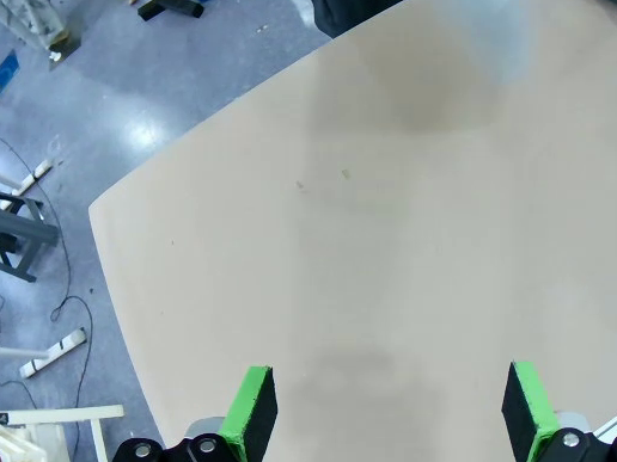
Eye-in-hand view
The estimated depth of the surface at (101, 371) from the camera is 158.5 cm.
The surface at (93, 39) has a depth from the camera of 214.0 cm.
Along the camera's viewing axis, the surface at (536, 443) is 8.8 cm out.
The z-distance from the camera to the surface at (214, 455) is 8.7 cm.
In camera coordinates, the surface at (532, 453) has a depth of 8.9 cm.
